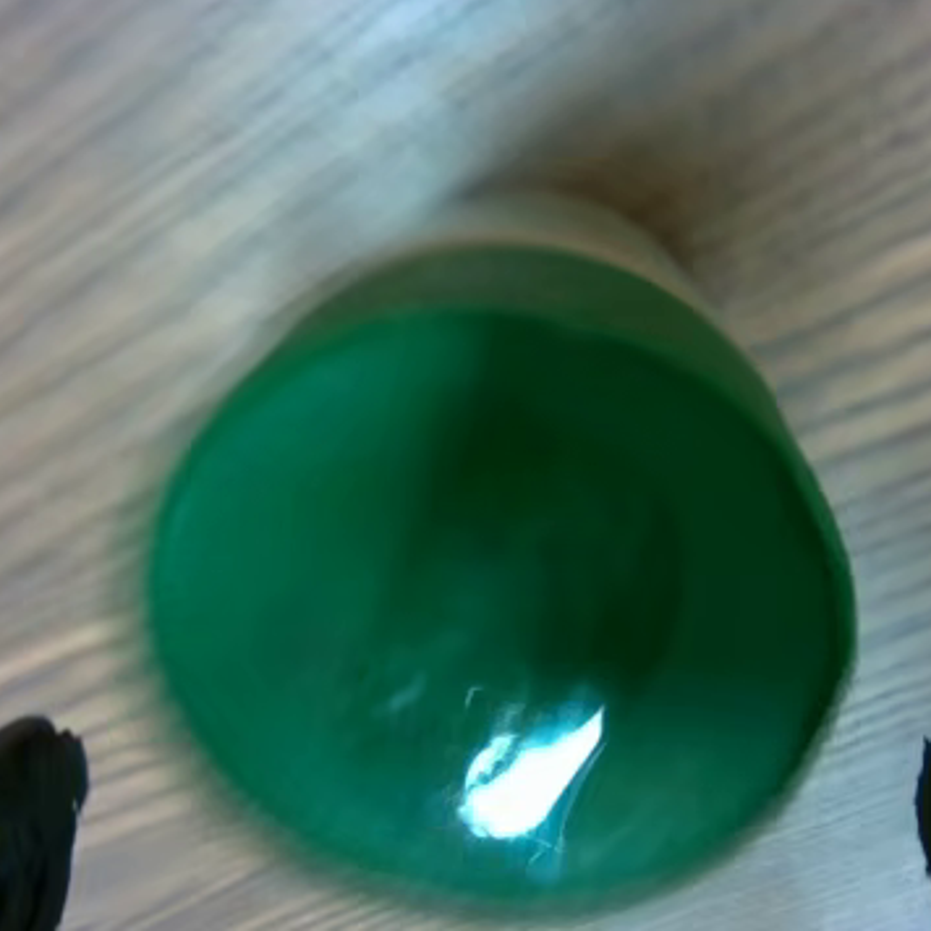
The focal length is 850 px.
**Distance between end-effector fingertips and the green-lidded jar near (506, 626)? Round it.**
3 cm

